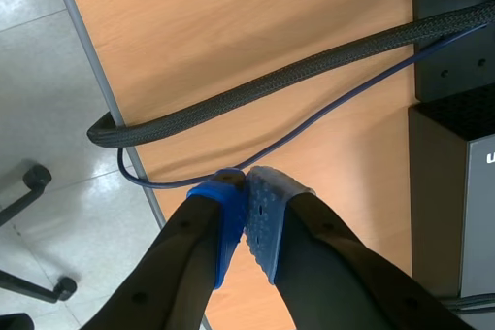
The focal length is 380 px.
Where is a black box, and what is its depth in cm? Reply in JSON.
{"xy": [463, 135], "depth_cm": 26.1}
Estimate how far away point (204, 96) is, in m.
0.300
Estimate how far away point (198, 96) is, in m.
0.300
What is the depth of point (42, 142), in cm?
104.9
